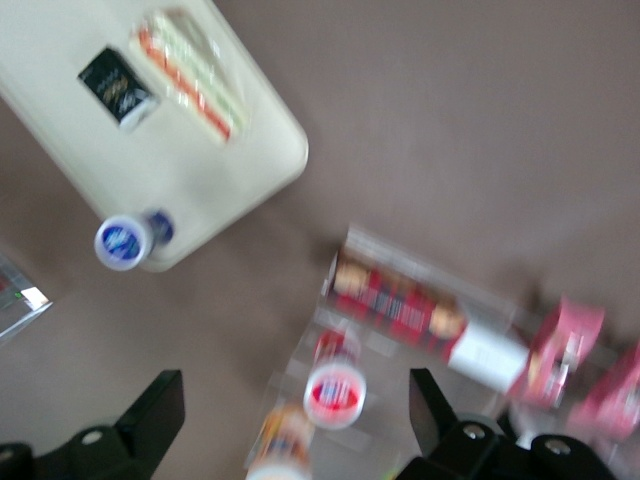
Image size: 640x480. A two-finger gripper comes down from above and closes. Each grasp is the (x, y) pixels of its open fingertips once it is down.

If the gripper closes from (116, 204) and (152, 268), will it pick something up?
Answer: Yes

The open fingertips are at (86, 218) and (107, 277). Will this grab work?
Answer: No

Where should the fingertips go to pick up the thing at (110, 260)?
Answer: [[118, 206], [150, 267]]

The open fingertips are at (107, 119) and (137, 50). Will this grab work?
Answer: Yes

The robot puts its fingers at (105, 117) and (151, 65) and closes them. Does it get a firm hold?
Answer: No

